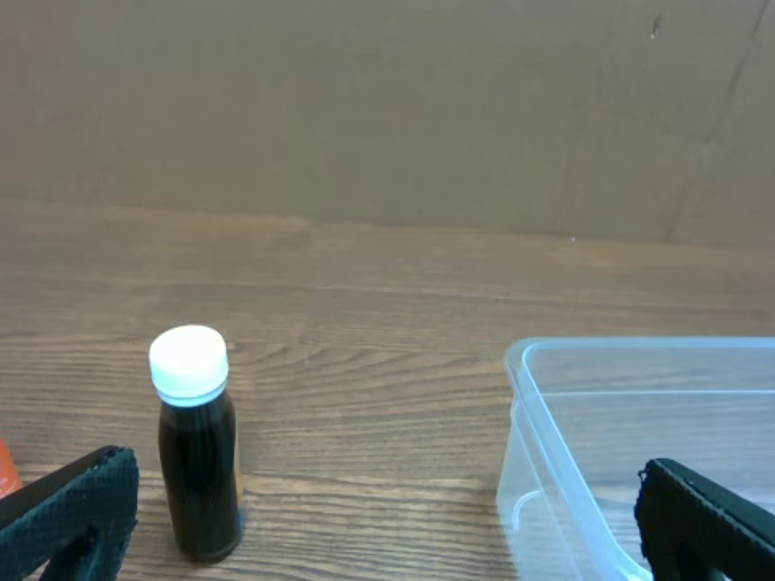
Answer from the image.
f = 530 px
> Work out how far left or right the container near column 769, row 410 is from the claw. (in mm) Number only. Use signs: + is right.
219
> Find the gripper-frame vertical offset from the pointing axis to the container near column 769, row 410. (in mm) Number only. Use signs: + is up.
-119
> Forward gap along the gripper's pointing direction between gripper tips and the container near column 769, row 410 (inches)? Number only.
6.6
